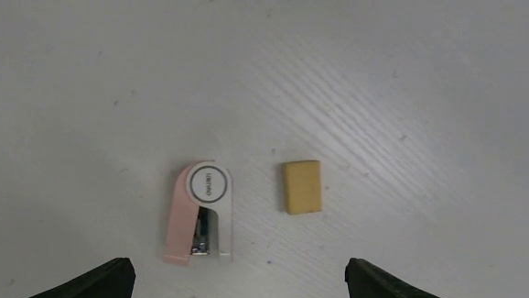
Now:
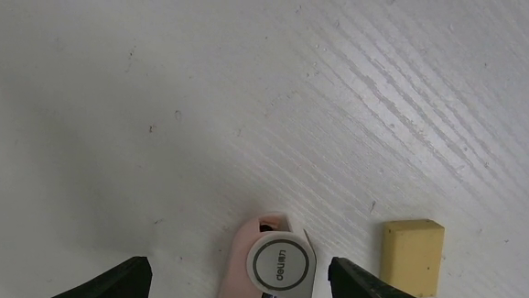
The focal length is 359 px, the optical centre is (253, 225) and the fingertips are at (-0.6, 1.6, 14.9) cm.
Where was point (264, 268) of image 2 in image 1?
[198, 187]
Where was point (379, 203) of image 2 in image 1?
[277, 149]
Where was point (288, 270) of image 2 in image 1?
[214, 188]
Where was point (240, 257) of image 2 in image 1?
[181, 181]
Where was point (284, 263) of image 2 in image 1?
[210, 182]
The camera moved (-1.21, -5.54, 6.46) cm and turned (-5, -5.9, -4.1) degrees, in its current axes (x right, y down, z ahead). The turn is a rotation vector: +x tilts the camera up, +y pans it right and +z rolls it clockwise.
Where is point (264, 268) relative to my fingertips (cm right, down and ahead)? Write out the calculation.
Same point in image 1: (198, 187)
Lens distortion: small
With the camera's turn undone = (198, 187) rotated by (5, 5.9, 4.1) degrees = (239, 153)
Parallax in y = 153 - 268 = -115 px
Pixels from centre = 153 - 225 = -72 px
Depth = (focal length × move down - pixels from centre × move ahead) / parallax = (359 × (-5.54) - (-72) × 6.46) / (-115) = (-1988.86 - (-465.12)) / (-115) = -1523.74 / (-115) = 13.2 cm
Right of the camera = (x - centre x) × depth / focal length = (264 - 253) × 13.2 / 359 = 0.4 cm
Down from the camera = (y - centre y) × depth / focal length = (268 - 225) × 13.2 / 359 = 1.6 cm
From the fingertips = (right, down, depth) - fingertips = (0.4, 1.6, 13.2) - (-0.6, 1.6, 14.9) = (1.0, 0.0, -1.7) cm
Between the fingers? maybe
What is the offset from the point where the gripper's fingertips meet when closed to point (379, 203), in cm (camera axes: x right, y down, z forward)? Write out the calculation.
Same point in image 1: (277, 149)
Lens distortion: small
With the camera's turn undone = (277, 149) rotated by (5, 5.9, 4.1) degrees = (322, 118)
Parallax in y = 118 - 203 = -85 px
Pixels from centre = 118 - 225 = -107 px
Depth = (focal length × move down - pixels from centre × move ahead) / parallax = (359 × (-5.54) - (-107) × 6.46) / (-85) = (-1988.86 - (-691.22)) / (-85) = -1297.64 / (-85) = 15.3 cm
Right of the camera = (x - centre x) × depth / focal length = (379 - 253) × 15.3 / 359 = 5.4 cm
Down from the camera = (y - centre y) × depth / focal length = (203 - 225) × 15.3 / 359 = -0.9 cm
From the fingertips = (right, down, depth) - fingertips = (5.4, -0.9, 15.3) - (-0.6, 1.6, 14.9) = (6.0, -2.5, 0.4) cm
Between the fingers? no
